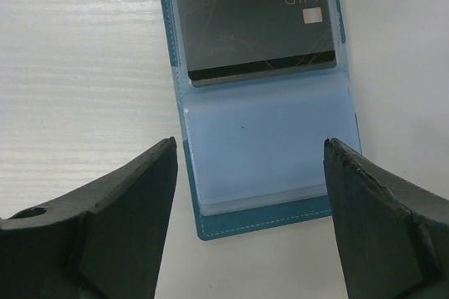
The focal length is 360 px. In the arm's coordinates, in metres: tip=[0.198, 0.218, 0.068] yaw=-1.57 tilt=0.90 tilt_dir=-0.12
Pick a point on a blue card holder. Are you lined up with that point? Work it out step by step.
Blue card holder: at (258, 120)
Going straight down, the gripper lands at: (237, 135)
Offset right in the image ~ 0.011 m
Offset up in the image ~ 0.008 m
Image right, in the arm's axes = (cos(yaw), sin(yaw)) = (cos(-1.57), sin(-1.57)) = (0.001, -1.000)
Image up, in the arm's axes = (-sin(yaw), cos(yaw)) = (1.000, 0.001)
Move = offset right * image right + offset up * image up = 0.011 * (0.001, -1.000) + 0.008 * (1.000, 0.001) = (0.008, -0.011) m
New position = tip + move = (0.198, 0.218) + (0.008, -0.011) = (0.206, 0.207) m
Length of the move = sqrt(0.008**2 + (-0.011)**2) = 0.014 m
Lined up (within 0.02 m)? 0.014 < 0.02, so yes
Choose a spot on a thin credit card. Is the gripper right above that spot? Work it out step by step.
Thin credit card: at (256, 24)
Going straight down, the gripper lands at: (237, 135)
Offset right in the image ~ 0.010 m
Offset up in the image ~ 0.062 m
Image right, in the arm's axes = (cos(yaw), sin(yaw)) = (cos(-1.57), sin(-1.57)) = (0.001, -1.000)
Image up, in the arm's axes = (-sin(yaw), cos(yaw)) = (1.000, 0.001)
Move = offset right * image right + offset up * image up = 0.010 * (0.001, -1.000) + 0.062 * (1.000, 0.001) = (0.062, -0.010) m
New position = tip + move = (0.198, 0.218) + (0.062, -0.010) = (0.260, 0.208) m
Length of the move = sqrt(0.062**2 + (-0.010)**2) = 0.063 m
Lined up (within 0.02 m)? 0.063 >= 0.02, so no
